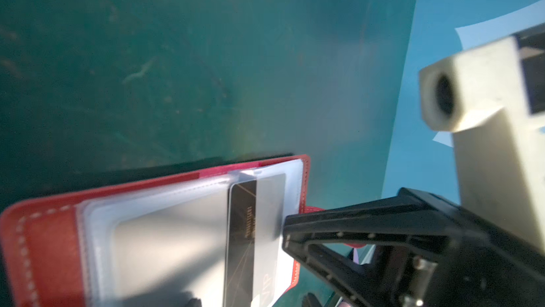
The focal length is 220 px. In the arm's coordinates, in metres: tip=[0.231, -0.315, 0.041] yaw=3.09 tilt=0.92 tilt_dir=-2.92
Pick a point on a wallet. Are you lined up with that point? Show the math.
Wallet: at (56, 232)
Where the gripper would land, going straight down: (216, 273)
Offset right in the picture ≈ -0.053 m
Offset up in the picture ≈ 0.041 m
Picture right, in the arm's axes = (cos(yaw), sin(yaw)) = (cos(3.09), sin(3.09)) = (-0.999, 0.052)
Picture up, in the arm's axes = (-sin(yaw), cos(yaw)) = (-0.052, -0.999)
Move = offset right · picture right + offset up · picture up = -0.053 · (-0.999, 0.052) + 0.041 · (-0.052, -0.999) = (0.051, -0.044) m
Target = tip + move = (0.231, -0.315) + (0.051, -0.044) = (0.282, -0.359) m
Length of the move = √(0.051² + (-0.044)²) = 0.067 m
Lined up (within 0.02 m)? 0.067 ≥ 0.02, so no
